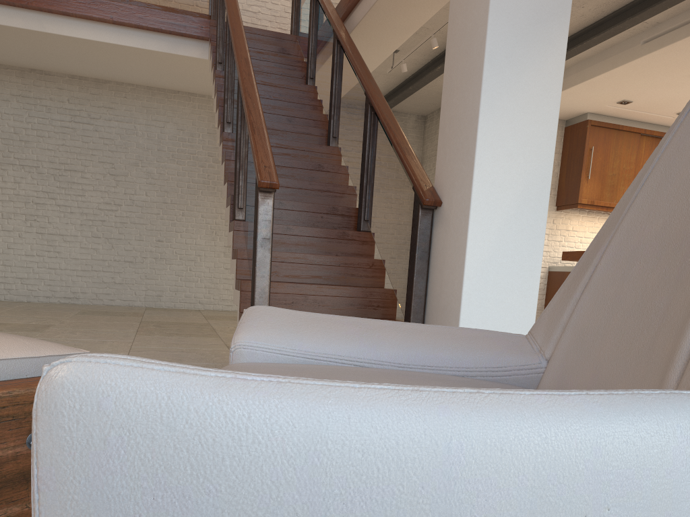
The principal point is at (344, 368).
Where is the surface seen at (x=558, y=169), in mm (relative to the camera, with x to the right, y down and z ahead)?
(2839, -2637, 7820)

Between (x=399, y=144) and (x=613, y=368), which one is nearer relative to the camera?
(x=613, y=368)

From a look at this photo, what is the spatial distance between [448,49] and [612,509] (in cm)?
324

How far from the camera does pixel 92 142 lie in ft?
24.7

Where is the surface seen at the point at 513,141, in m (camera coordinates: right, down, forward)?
(0.83, -1.12, 2.90)

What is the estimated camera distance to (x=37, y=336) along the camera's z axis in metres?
4.42

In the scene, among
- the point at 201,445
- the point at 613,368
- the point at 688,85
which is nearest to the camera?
the point at 201,445

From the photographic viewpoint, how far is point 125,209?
25.5 ft

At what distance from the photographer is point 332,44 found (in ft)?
16.8

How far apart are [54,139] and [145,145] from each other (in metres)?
1.10

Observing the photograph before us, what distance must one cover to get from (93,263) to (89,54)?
2485 millimetres

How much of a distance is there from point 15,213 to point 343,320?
760 centimetres

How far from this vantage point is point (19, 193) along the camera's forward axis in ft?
24.3

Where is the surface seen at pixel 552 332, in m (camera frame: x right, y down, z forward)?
(0.40, -0.07, 1.14)

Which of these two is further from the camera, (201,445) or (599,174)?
(599,174)

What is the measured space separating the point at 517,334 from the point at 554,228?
7.38 metres

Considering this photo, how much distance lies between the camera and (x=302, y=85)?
5.78 meters

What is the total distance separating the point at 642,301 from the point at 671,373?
205 millimetres

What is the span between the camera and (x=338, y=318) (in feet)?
4.40

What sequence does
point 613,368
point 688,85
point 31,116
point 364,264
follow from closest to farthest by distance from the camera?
point 613,368, point 364,264, point 688,85, point 31,116

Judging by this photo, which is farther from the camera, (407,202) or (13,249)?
(13,249)

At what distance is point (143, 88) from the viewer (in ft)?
24.9

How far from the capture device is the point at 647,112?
716cm
